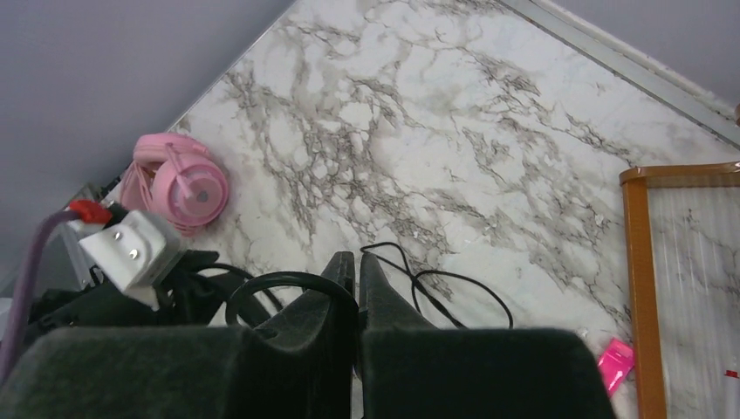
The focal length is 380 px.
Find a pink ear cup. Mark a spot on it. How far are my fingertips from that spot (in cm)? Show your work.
Where the fingertips would meet: at (358, 260), depth ≈ 14.9 cm
Pink ear cup: at (191, 211), depth ≈ 53.6 cm
Forward = object depth - fingertip depth = 53.6 - 14.9 = 38.7 cm
Right of the fingertips ≈ -25.1 cm
Down from the fingertips ≈ -1.9 cm
Distance = √(forward² + right² + down²) = √(38.7² + (-25.1)² + (-1.9)²) = 46.2 cm
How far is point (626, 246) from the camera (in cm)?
39.7
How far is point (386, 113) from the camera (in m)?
0.541
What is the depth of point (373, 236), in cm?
49.7
